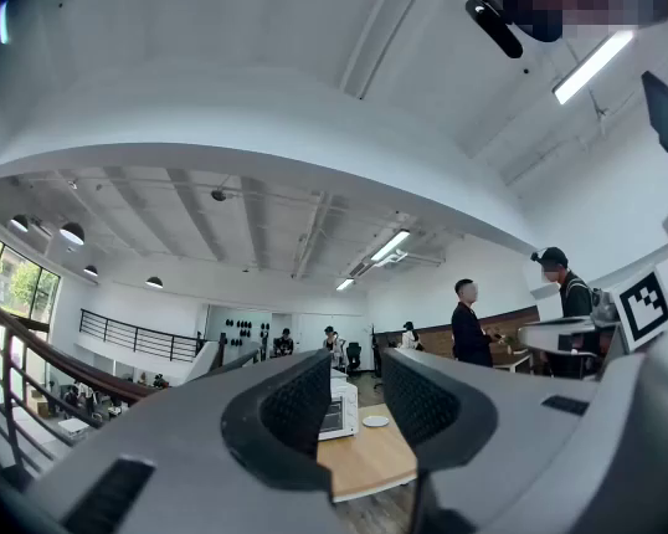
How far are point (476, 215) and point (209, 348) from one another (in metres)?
6.579

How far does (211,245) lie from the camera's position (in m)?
5.174

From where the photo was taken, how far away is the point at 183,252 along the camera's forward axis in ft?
19.074

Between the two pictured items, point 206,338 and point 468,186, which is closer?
point 468,186

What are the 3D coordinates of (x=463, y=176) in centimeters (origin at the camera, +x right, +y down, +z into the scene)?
(132.6, -92.9, 153.9)

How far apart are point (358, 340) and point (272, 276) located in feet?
12.658

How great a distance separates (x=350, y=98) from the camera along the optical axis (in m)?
1.423

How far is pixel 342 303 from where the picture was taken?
22.492 feet

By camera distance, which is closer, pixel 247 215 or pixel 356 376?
pixel 247 215

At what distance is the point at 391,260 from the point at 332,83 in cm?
317.2

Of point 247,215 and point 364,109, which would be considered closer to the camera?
point 364,109

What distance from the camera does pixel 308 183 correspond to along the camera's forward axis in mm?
1128

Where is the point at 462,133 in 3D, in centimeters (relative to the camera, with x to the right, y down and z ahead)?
(160.8, -170.8, 172.8)

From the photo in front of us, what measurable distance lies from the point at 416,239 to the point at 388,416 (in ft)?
11.527

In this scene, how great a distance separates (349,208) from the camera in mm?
3396

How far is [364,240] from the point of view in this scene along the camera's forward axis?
4413 millimetres

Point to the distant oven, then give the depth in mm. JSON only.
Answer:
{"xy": [339, 407], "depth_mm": 813}

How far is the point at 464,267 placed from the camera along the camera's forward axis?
3.321 m
